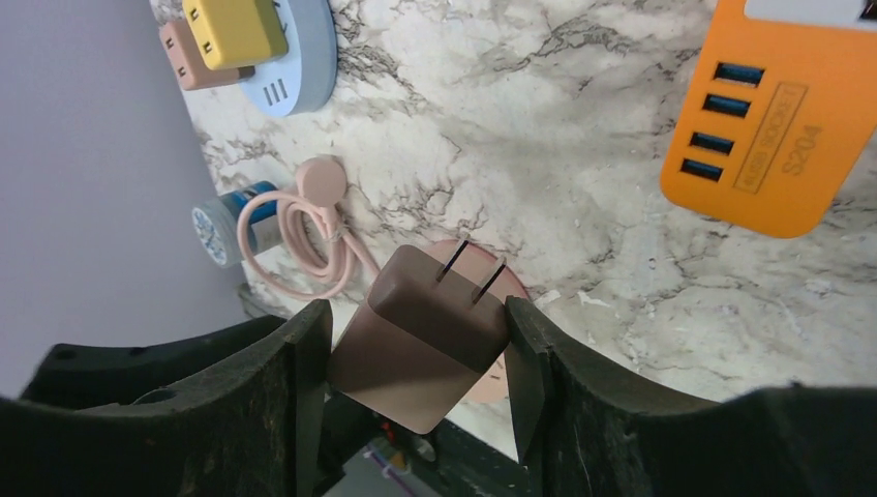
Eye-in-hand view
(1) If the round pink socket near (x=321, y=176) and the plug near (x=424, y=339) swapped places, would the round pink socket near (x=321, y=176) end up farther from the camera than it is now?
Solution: no
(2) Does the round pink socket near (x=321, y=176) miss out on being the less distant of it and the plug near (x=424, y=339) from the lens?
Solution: yes
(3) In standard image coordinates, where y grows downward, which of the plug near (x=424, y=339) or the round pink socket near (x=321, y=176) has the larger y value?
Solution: the plug
